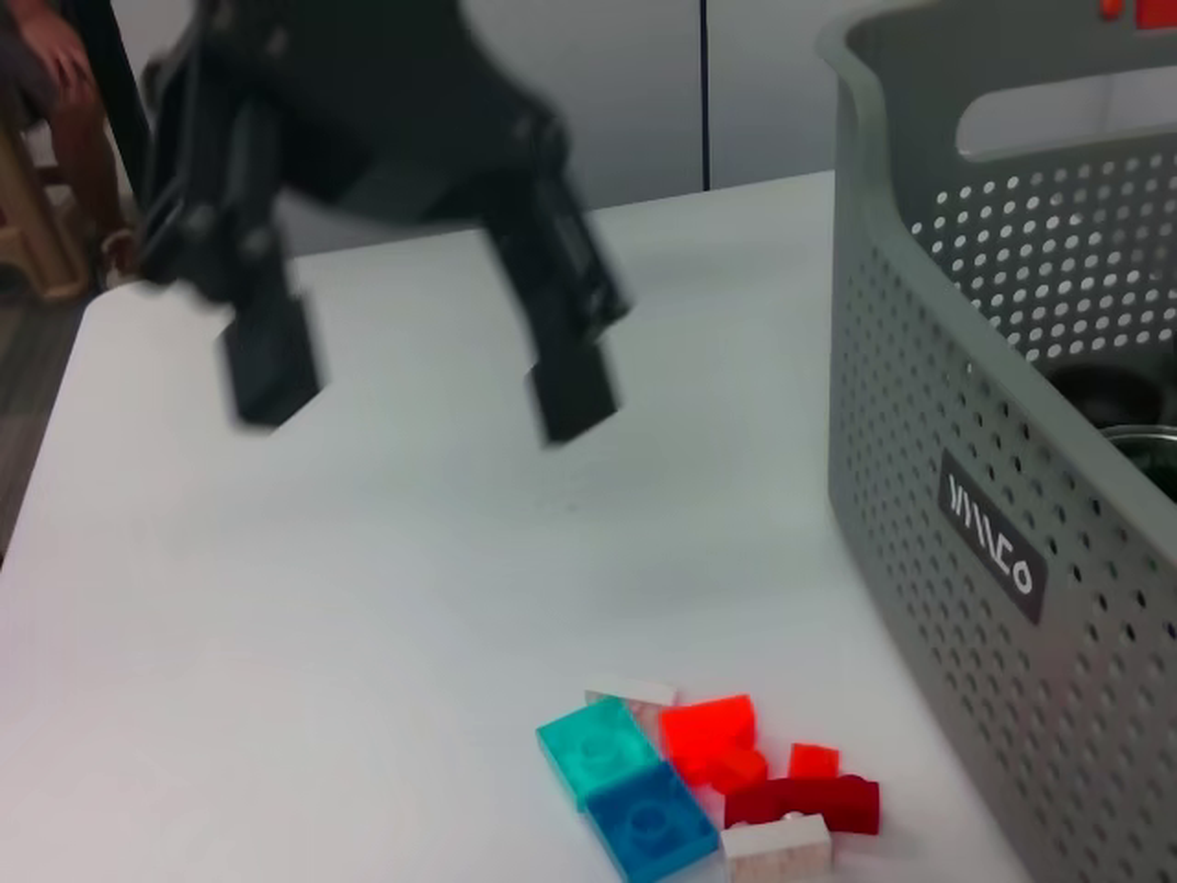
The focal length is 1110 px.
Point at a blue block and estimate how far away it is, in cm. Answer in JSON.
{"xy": [651, 826], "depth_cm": 35.0}
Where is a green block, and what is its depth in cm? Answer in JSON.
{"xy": [594, 745], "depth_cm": 37.2}
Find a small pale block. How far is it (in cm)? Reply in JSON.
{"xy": [644, 698], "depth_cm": 39.4}
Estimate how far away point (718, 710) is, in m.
0.381
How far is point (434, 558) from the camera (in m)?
0.474
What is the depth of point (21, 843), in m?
0.378
